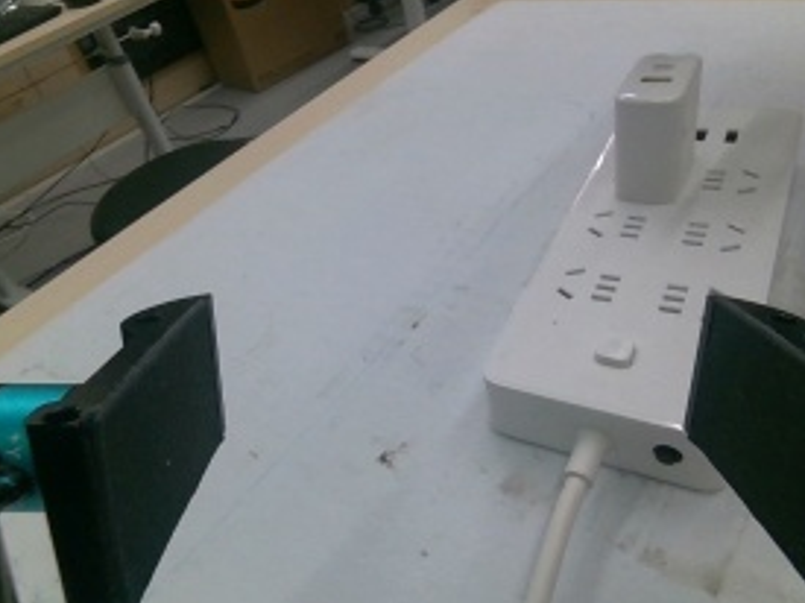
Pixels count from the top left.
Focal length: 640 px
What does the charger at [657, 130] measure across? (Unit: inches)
1.4 in

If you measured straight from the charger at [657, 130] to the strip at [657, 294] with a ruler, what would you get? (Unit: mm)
76 mm

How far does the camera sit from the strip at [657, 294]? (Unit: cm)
24.4 cm

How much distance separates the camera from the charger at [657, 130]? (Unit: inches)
10.6 in

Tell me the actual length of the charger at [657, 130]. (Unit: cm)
6.7 cm

